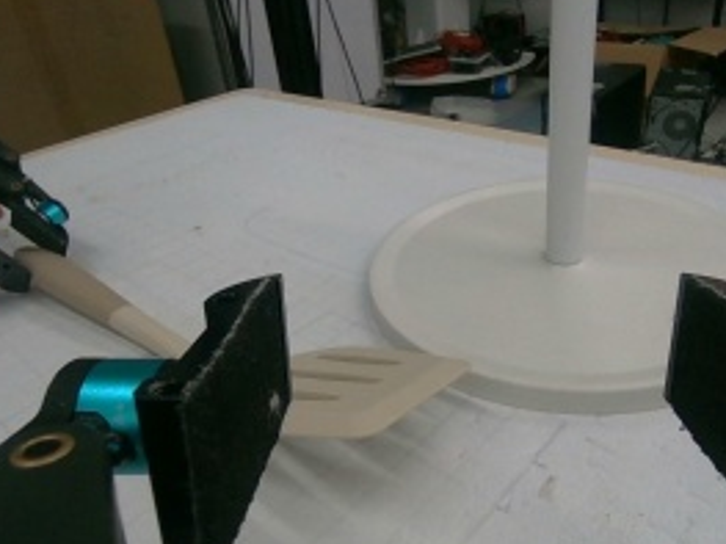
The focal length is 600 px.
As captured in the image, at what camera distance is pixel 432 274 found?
309mm

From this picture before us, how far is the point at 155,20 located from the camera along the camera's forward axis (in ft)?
6.466

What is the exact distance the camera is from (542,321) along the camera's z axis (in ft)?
0.863

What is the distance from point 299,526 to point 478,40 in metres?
3.146

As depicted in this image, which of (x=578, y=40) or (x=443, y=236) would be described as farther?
(x=443, y=236)

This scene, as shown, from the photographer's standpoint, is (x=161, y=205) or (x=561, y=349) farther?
(x=161, y=205)

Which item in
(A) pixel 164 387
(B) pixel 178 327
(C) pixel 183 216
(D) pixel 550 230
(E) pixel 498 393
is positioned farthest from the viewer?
(C) pixel 183 216

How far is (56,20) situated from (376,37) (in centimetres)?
117.9

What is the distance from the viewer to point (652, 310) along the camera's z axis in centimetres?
25.7

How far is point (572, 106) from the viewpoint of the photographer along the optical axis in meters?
0.262

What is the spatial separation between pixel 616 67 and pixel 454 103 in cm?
119.9

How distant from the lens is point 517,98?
2.942m

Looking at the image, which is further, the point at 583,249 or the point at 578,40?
the point at 583,249

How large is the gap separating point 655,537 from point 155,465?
171 mm

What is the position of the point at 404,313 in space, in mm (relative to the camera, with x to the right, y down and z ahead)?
(20, 20, 283)

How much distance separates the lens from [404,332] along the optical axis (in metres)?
0.269

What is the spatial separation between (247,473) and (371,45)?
2.571 m

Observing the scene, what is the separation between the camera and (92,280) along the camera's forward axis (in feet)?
1.130

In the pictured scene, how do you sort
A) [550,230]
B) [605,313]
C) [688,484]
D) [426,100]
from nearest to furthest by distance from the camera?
[688,484] → [605,313] → [550,230] → [426,100]

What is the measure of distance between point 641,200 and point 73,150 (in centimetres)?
54.4

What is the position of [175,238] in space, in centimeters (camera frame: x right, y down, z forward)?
(-12.5, -2.2, 41.9)

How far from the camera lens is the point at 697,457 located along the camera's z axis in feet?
0.659

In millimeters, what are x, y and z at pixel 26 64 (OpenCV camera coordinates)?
(-941, -582, 1791)
